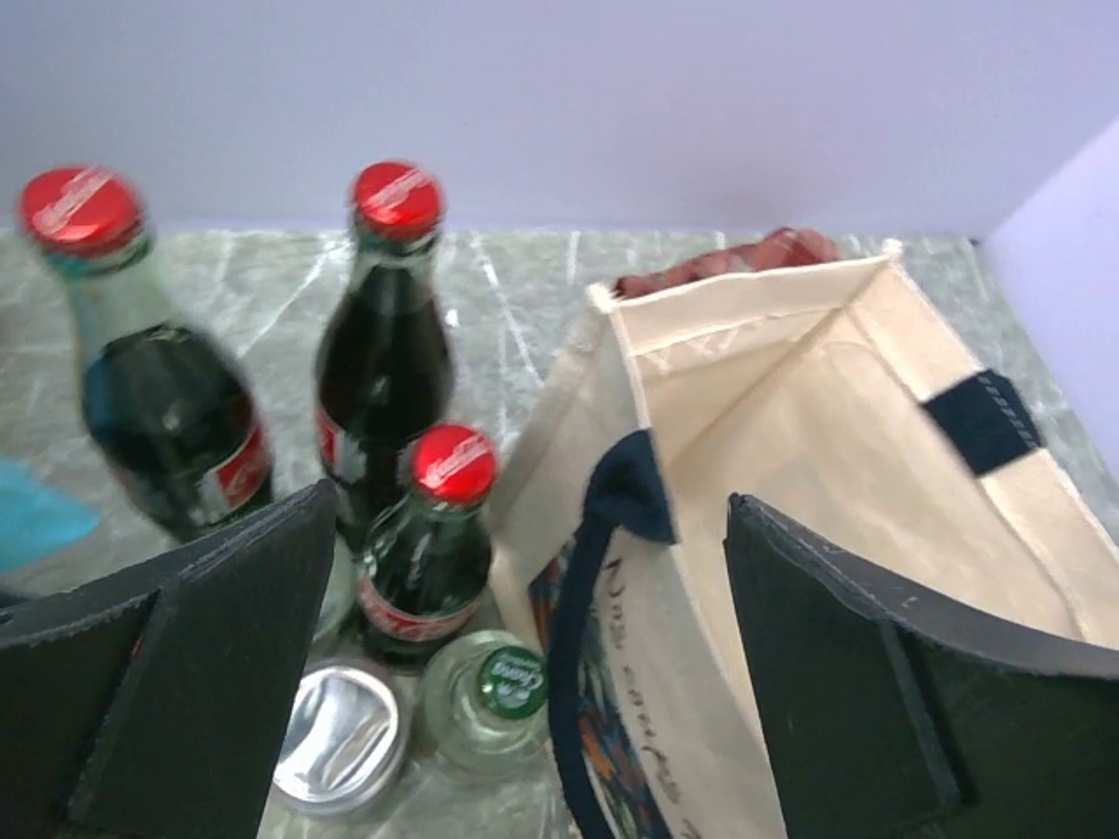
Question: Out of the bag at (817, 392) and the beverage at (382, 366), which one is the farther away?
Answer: The bag sits farther back.

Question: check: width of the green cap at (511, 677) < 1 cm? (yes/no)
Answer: no

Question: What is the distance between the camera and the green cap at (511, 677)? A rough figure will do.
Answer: Approximately 26 cm.

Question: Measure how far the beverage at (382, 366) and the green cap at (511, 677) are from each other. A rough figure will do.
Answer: It comes to 13 cm.

